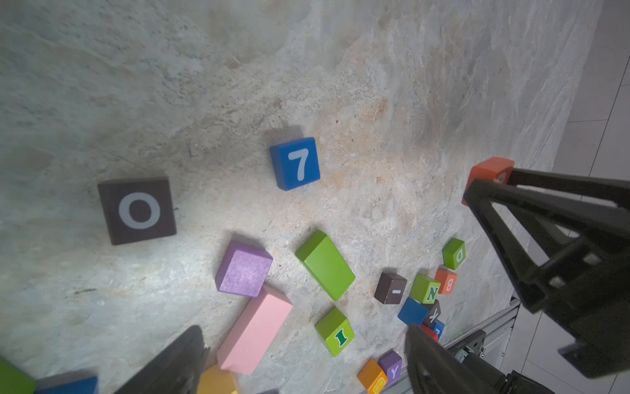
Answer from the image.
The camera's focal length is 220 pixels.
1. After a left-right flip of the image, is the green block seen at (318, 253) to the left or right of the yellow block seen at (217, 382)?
left
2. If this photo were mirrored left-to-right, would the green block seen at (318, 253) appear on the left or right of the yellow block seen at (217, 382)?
left
